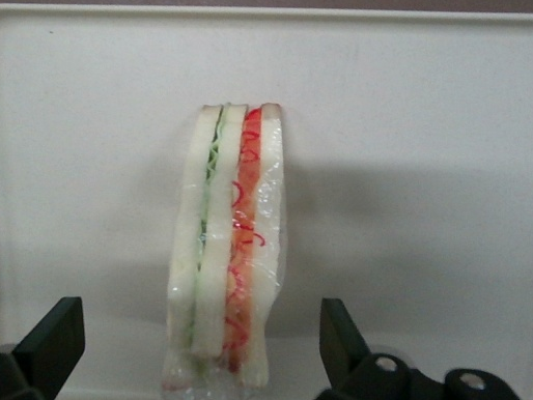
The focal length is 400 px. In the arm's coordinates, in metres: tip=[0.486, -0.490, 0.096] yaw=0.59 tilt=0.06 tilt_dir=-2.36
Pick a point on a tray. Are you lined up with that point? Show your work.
Tray: pixel (419, 129)
Spot straight below the gripper: (207, 295)
Gap right in the picture ≈ 0.116 m
Gap up in the picture ≈ 0.065 m
Picture right, in the arm's axes = (cos(yaw), sin(yaw)) = (cos(0.59), sin(0.59)) = (0.831, 0.556)
Picture up, in the arm's axes = (-sin(yaw), cos(yaw)) = (-0.556, 0.831)
Move = gap right × picture right + gap up × picture up = 0.116 × (0.831, 0.556) + 0.065 × (-0.556, 0.831) = (0.060, 0.119) m
Target = tip + move = (0.486, -0.490) + (0.060, 0.119) = (0.546, -0.371) m
Length of the move = √(0.060² + 0.119²) = 0.133 m
Lined up (within 0.02 m)? 0.133 ≥ 0.02, so no
